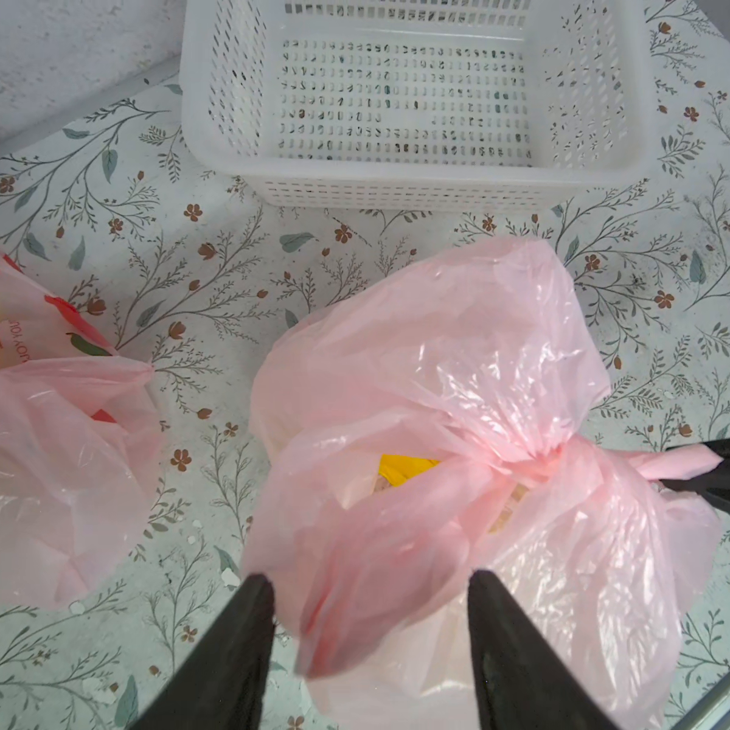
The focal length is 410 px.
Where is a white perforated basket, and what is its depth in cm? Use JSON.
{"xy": [427, 104], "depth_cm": 41.0}
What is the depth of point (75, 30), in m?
0.373
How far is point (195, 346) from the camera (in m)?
0.358
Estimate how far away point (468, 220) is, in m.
0.389
